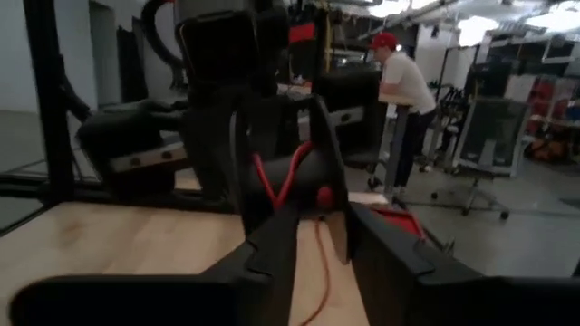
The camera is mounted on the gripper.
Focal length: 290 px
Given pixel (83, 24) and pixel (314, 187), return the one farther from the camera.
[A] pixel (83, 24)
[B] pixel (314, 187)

[A]

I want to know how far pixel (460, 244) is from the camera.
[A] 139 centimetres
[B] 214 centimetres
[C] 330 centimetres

[B]

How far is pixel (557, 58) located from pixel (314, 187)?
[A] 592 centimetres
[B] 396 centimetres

[A]

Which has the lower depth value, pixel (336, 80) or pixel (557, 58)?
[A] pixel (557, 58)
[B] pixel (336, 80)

[B]

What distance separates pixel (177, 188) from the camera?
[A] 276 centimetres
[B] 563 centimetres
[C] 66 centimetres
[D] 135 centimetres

[C]

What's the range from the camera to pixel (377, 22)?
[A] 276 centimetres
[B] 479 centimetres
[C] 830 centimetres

[B]

